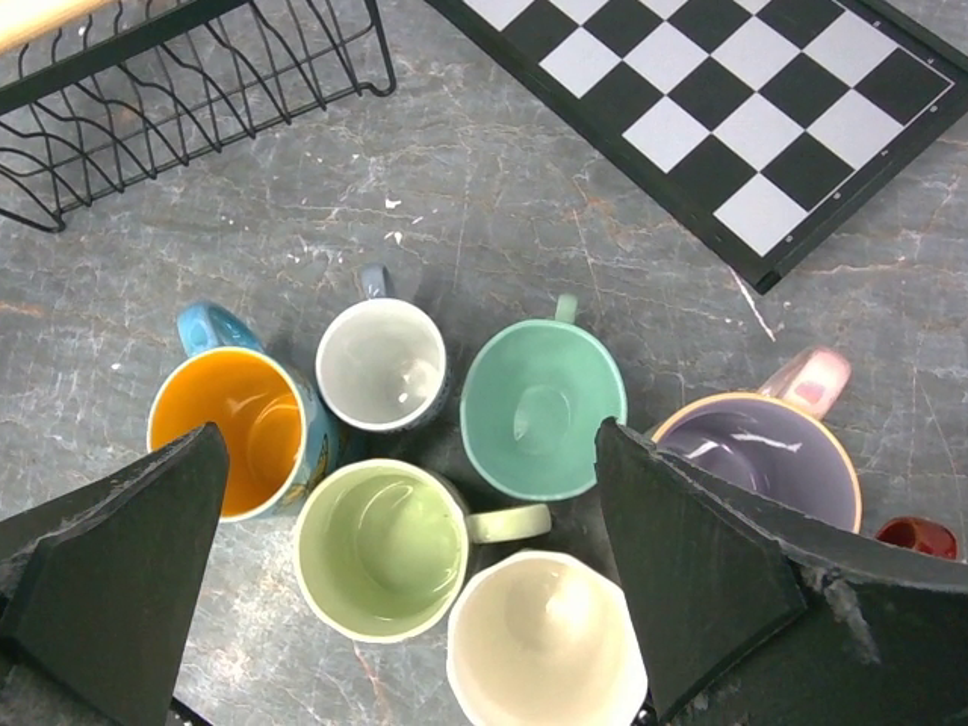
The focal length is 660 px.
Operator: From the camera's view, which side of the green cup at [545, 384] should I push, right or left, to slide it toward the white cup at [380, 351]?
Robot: right
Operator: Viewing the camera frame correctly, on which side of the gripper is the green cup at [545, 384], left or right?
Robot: right
